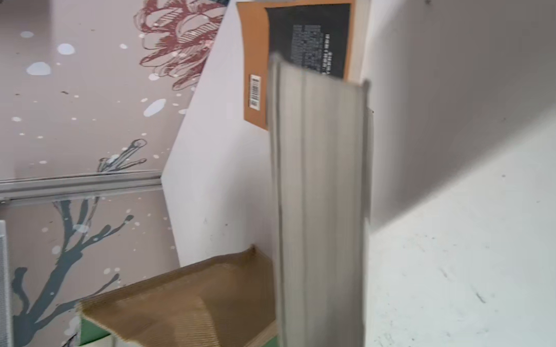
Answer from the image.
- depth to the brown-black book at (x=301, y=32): 37 cm.
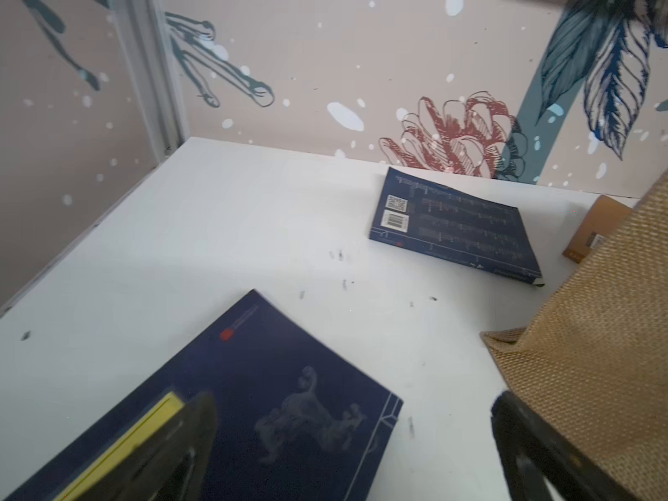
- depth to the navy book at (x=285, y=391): 18 cm.
